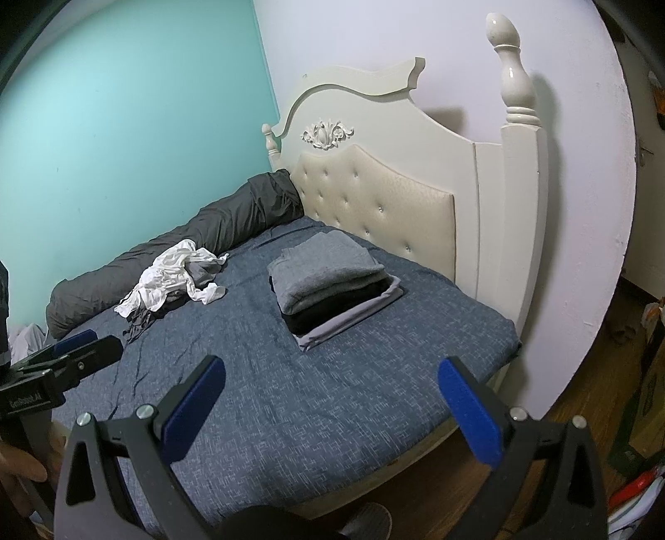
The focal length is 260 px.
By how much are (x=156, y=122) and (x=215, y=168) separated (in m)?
0.51

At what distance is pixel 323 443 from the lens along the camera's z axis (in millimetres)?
334

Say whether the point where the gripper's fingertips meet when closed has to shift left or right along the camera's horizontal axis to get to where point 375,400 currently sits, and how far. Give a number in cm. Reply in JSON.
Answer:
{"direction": "right", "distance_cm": 6.9}

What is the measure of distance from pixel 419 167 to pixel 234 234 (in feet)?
3.12

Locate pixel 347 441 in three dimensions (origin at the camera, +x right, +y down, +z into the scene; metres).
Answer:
(0.024, 0.234, 0.331)

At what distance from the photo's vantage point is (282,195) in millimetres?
1182

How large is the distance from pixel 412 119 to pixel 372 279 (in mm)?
376

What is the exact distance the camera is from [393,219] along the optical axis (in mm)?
679

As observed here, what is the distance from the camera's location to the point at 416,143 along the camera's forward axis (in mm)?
490

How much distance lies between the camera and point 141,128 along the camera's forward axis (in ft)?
3.16

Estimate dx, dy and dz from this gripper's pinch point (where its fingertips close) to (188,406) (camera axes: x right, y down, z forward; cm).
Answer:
(-5.3, 0.8, -5.5)

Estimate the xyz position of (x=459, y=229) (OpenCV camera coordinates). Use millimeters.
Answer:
(282, -123, 505)

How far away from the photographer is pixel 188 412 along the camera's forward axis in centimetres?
7.4

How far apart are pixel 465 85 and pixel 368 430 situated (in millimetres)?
692

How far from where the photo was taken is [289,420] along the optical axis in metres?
0.39

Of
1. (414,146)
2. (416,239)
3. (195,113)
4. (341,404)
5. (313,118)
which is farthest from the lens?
(195,113)

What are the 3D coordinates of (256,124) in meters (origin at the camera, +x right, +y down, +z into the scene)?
(-0.459, -0.971, 1.282)

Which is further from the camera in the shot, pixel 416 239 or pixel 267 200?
pixel 267 200

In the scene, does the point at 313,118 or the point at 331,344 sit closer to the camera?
the point at 331,344

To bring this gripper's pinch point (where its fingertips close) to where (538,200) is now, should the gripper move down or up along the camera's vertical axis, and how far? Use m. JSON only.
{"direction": "up", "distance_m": 0.173}

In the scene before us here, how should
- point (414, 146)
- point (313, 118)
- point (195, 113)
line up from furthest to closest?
1. point (195, 113)
2. point (313, 118)
3. point (414, 146)

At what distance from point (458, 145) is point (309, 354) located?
52.1 cm

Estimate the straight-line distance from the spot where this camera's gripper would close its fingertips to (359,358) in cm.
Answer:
35.2

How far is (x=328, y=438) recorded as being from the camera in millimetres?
341

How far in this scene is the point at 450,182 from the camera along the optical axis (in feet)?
1.53

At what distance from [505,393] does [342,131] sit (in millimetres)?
992

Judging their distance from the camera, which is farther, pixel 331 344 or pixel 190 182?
pixel 190 182
